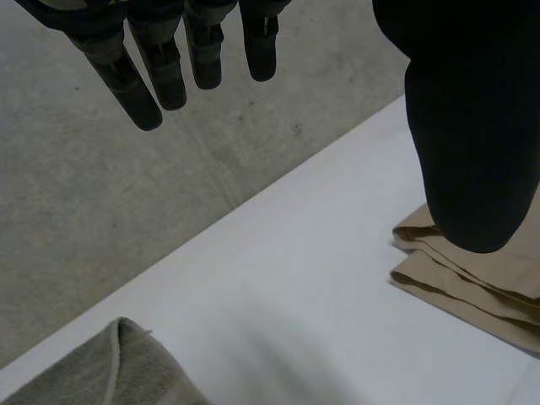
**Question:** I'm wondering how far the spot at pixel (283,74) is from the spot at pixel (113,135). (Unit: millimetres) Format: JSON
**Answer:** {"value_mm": 361}

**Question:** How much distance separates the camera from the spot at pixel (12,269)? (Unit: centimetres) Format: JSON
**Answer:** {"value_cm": 49.6}

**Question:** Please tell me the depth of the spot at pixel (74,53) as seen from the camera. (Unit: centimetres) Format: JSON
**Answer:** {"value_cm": 50.3}

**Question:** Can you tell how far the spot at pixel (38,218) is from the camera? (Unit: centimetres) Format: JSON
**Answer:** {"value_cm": 50.5}

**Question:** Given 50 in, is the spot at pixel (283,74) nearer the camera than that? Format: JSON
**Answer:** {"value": true}

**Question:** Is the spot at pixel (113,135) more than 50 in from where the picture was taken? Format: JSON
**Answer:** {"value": false}

